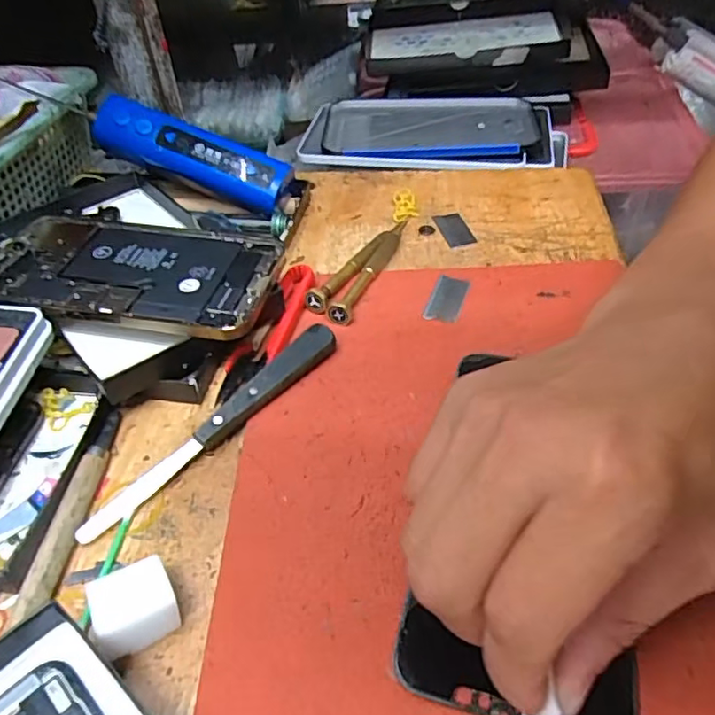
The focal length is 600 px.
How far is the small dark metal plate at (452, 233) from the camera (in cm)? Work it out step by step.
Edges: (444, 214), (465, 247)
Actual span: about 2.6 cm
Apparent span = sqrt((465 - 444)^2 + (247 - 214)^2) = 39 px
Depth = focal length * actual span / apparent span = 600 * 2.6 / 39 = 40.0 cm
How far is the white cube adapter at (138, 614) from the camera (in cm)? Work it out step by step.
Edges: (88, 635), (177, 599)
Actual span: about 3.5 cm
Apparent span = sqrt((177 - 88)^2 + (635 - 599)^2) = 96 px
Depth = focal length * actual span / apparent span = 600 * 3.5 / 96 = 21.9 cm
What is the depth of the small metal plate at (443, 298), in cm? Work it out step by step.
Edges: (456, 277), (437, 321)
Actual span: about 2.7 cm
Apparent span = sqrt((456 - 437)^2 + (321 - 277)^2) = 48 px
Depth = focal length * actual span / apparent span = 600 * 2.7 / 48 = 33.8 cm
